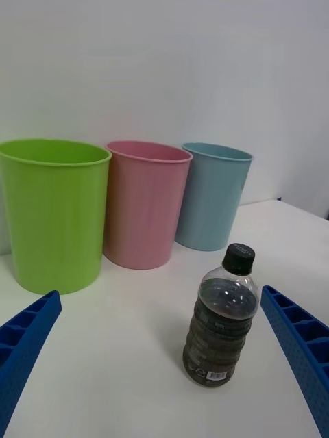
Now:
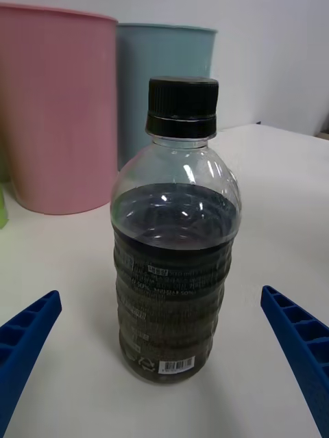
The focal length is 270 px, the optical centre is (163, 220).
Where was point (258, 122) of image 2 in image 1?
[279, 198]
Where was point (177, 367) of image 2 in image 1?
[217, 376]
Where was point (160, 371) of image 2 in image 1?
[207, 377]
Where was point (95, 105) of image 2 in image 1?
[172, 205]
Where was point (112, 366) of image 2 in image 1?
[178, 373]
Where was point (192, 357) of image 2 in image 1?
[225, 372]
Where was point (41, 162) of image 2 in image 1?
[131, 236]
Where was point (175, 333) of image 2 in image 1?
[220, 356]
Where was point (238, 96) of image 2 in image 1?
[264, 180]
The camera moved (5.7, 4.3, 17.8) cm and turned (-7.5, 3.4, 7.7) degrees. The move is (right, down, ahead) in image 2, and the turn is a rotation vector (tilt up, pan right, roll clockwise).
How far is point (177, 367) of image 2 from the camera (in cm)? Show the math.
Same point in image 1: (217, 376)
Lens distortion: small
With the camera's turn undone = (217, 376) rotated by (7.5, -3.4, -7.7) degrees = (214, 324)
Disparity in y = 324 − 367 = -43 px
Pixels from centre = 324 − 220 = 104 px
Depth = (focal length × move down − pixels from centre × move ahead) / disparity = (270 × 4.3 − 104 × 17.8) / (-43) = (1161 − 1851.2) / (-43) = -690.2 / (-43) = 16.1 cm
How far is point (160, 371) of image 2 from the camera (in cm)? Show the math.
Same point in image 1: (207, 377)
Lens distortion: small
With the camera's turn undone = (207, 377) rotated by (7.5, -3.4, -7.7) degrees = (205, 326)
Disparity in x = 205 − 160 = 45 px
Pixels from centre = 205 − 163 = 42 px
Depth = (focal length × move right − pixels from centre × move ahead) / disparity = (270 × 5.7 − 42 × 17.8) / 45 = (1539 − 747.6) / 45 = 791.4 / 45 = 17.6 cm
